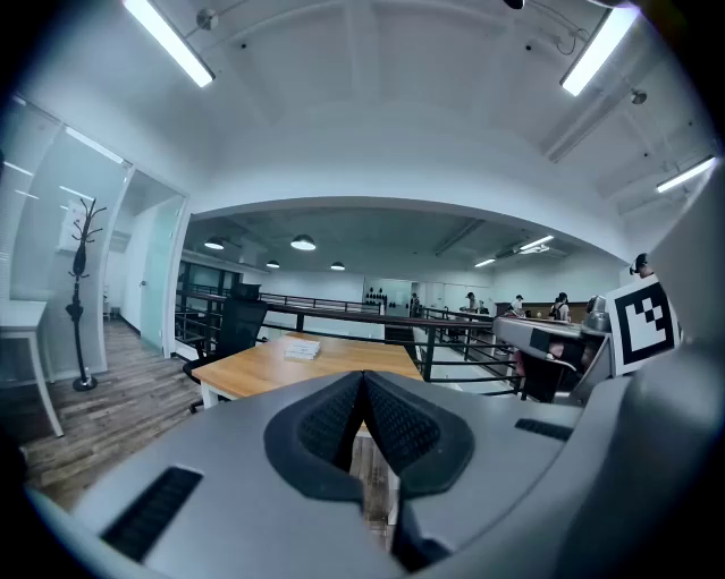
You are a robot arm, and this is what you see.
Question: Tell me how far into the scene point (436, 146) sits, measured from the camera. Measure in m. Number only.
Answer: 1.749

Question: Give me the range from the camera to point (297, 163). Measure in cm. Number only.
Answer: 190.6

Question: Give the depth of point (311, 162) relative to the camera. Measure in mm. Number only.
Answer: 1885

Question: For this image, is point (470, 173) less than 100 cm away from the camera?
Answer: No

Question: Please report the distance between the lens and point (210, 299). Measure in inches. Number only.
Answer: 74.7

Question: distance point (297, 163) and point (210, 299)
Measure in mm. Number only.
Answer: 2177

